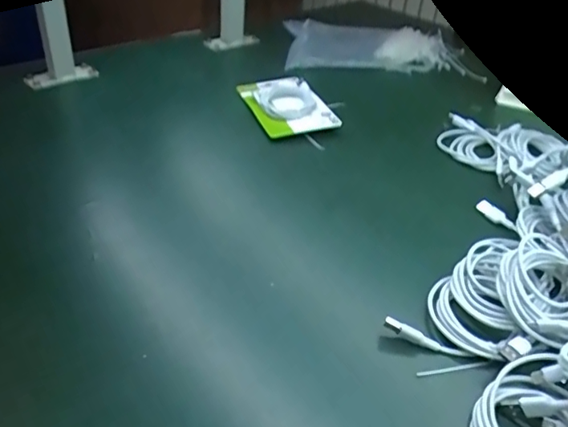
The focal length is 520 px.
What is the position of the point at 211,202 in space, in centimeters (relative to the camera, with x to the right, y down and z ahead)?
(-8.4, -1.3, 60.6)

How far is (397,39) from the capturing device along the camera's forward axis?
91.8 cm

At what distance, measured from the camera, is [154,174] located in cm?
65.2

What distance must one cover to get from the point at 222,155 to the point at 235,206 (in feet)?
0.247

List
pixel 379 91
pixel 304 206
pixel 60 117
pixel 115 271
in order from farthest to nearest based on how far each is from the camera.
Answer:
pixel 379 91 → pixel 304 206 → pixel 60 117 → pixel 115 271

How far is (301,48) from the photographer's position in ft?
2.773

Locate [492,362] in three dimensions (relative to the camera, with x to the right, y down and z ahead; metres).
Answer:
(0.161, 0.115, 0.406)

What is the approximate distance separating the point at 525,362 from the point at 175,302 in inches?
11.01

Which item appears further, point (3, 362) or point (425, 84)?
point (425, 84)

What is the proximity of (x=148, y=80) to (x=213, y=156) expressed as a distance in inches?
9.37

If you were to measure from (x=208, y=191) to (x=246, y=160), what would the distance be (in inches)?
2.34

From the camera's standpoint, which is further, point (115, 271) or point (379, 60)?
point (379, 60)

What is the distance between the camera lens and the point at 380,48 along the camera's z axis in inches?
35.10

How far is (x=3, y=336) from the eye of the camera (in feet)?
1.828

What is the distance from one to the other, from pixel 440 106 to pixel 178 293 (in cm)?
48.8

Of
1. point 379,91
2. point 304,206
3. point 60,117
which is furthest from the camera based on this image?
point 379,91

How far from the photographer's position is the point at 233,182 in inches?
24.74

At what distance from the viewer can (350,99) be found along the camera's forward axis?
2.422ft

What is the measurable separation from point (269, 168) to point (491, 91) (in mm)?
403

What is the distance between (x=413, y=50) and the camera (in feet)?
2.945

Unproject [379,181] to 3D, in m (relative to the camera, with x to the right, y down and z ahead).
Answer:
(0.115, -0.038, 0.629)

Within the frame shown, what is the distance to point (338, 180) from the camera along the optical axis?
2.083ft

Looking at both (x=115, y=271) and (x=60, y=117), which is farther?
(x=60, y=117)
